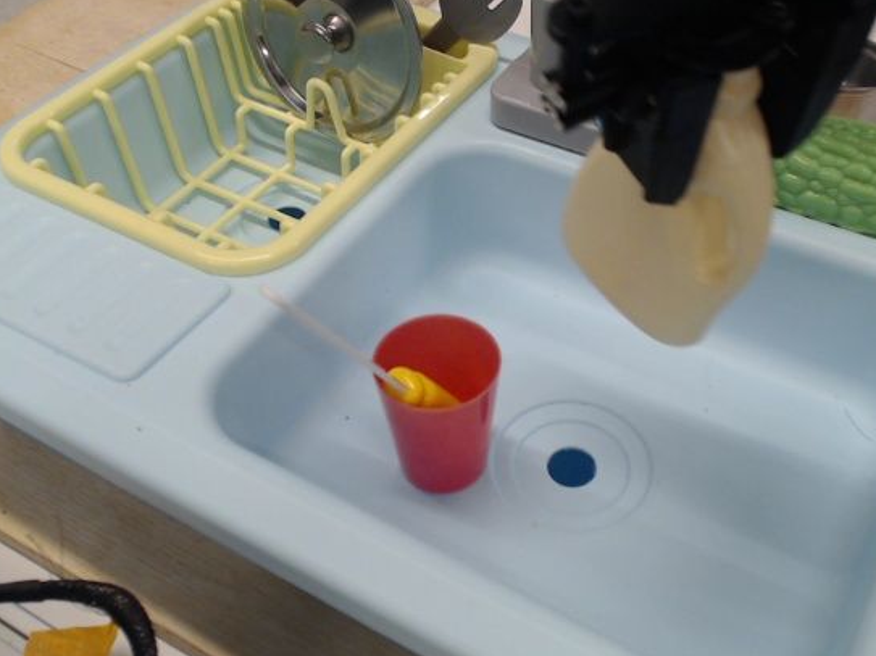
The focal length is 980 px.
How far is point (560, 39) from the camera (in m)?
0.20
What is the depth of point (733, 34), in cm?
22.0
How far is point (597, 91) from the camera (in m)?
0.21
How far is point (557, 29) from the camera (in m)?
0.20
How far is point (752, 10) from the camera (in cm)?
22.3
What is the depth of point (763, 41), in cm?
22.9
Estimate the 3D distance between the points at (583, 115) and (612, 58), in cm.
1.4
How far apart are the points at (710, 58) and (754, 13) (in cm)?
1.4
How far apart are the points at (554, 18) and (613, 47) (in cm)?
2.5
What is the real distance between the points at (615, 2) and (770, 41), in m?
0.05
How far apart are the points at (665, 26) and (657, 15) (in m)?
0.003
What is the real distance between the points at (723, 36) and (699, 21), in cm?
0.7
